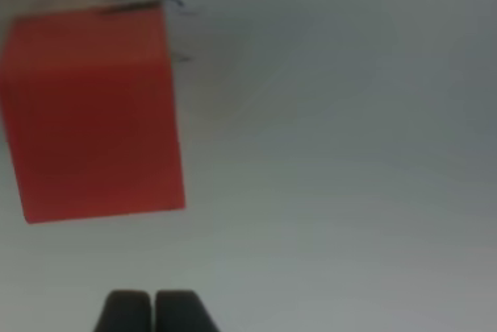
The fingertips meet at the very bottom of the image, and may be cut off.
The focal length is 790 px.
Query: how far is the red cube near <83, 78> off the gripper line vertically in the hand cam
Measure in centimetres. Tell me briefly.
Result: 1.7cm up relative to the gripper axis.
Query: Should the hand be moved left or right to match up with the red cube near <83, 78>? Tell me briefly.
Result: left
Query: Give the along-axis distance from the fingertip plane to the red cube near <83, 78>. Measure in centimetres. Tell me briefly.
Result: 6.5cm ahead.
